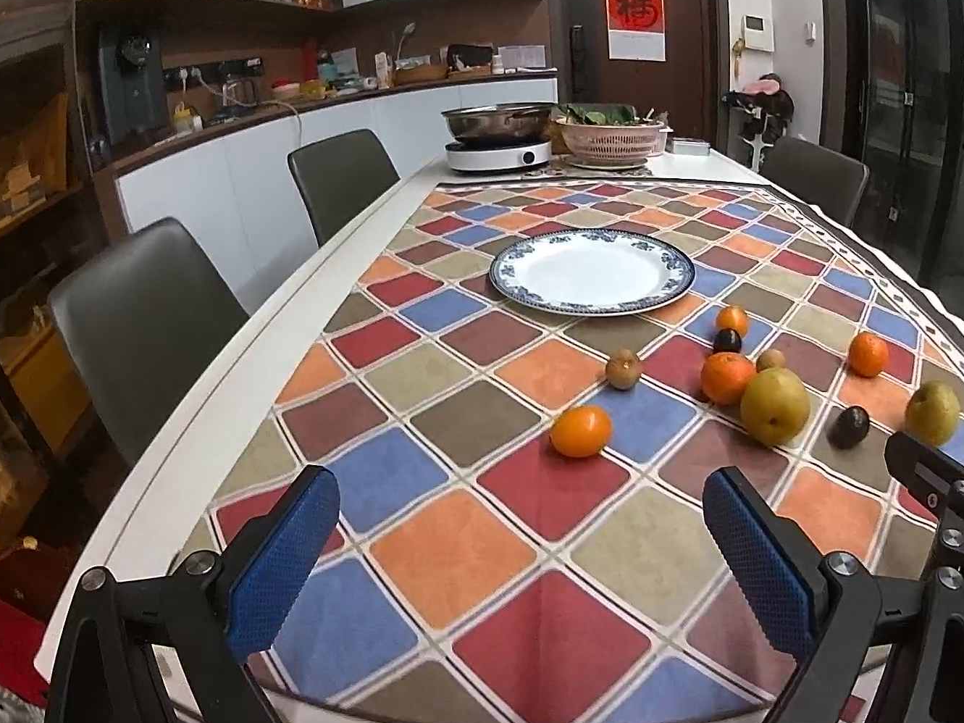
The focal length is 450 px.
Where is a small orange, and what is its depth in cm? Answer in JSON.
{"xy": [580, 432], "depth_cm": 25.6}
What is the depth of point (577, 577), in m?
0.200
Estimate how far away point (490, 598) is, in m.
0.193
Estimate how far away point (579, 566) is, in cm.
20.6
